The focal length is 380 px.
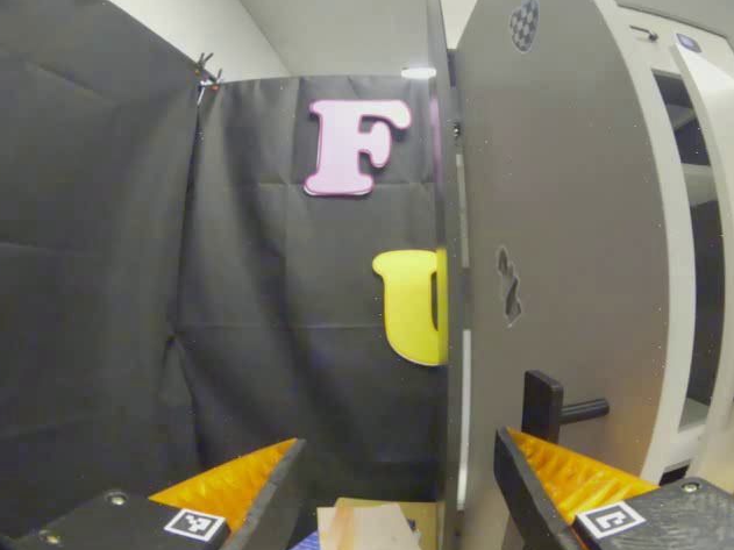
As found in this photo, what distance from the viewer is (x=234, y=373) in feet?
2.79

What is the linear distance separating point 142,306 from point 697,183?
109.6 cm

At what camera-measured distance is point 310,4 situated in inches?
64.80

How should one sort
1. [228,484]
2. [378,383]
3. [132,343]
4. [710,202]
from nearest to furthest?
[228,484] → [710,202] → [132,343] → [378,383]

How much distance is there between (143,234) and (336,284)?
47.5cm

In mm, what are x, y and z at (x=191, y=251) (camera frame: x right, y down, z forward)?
(-446, -60, 867)

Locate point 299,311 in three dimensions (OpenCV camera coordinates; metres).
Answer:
(-0.158, 0.097, 0.856)

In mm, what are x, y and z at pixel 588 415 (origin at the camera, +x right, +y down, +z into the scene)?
(103, 78, 142)

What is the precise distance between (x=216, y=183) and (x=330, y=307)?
0.46 metres

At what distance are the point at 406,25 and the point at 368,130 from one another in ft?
5.49

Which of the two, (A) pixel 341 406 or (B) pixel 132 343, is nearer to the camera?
(B) pixel 132 343

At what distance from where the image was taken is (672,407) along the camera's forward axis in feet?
0.33

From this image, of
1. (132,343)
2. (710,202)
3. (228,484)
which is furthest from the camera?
(132,343)

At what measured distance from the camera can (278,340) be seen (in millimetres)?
852

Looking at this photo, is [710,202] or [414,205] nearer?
[710,202]

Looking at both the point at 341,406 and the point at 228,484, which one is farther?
the point at 341,406

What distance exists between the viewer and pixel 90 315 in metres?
0.58

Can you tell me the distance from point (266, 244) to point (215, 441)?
1.972 ft

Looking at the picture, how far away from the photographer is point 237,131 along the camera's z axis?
0.89 m

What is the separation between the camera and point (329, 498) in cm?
82.4

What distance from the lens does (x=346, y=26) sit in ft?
6.15

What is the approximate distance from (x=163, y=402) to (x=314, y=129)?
0.86 meters

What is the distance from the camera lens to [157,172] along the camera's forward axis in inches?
30.41
